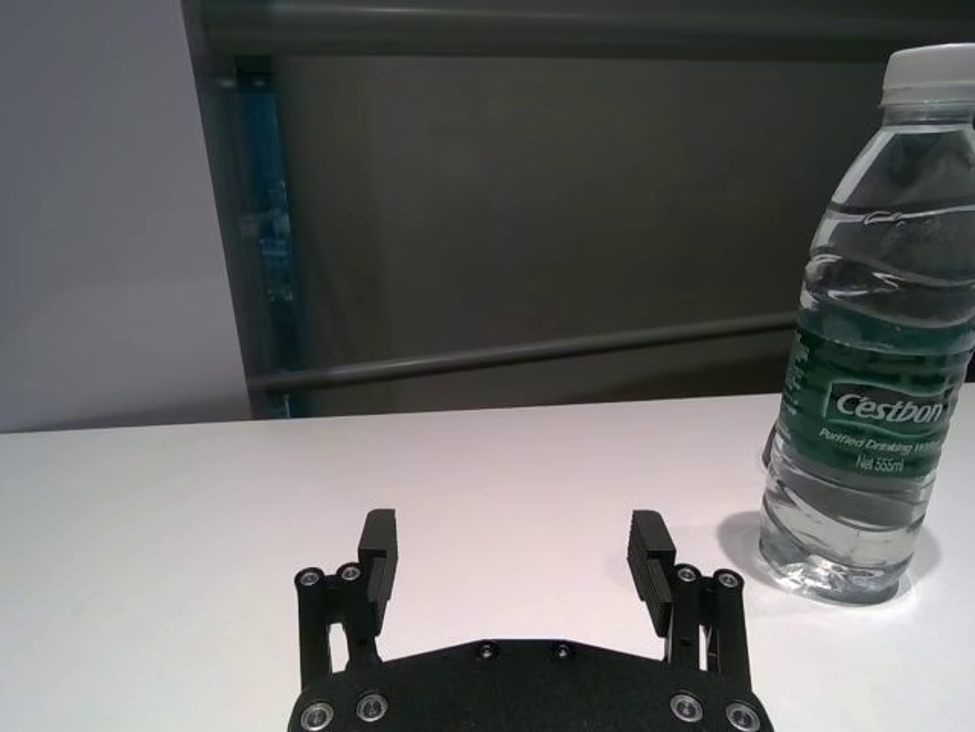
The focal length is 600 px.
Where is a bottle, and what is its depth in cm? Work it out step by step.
Position in the image: (885, 331)
Edges: (834, 600), (938, 46)
Span in the image = sqrt((938 - 834)^2 + (600 - 46)^2) = 564 px
Real span ≈ 22.7 cm
Depth = focal length * real span / span in the image = 600 * 22.7 / 564 = 24.1 cm
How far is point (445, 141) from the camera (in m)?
0.79
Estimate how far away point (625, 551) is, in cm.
30.2
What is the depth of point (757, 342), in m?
1.02
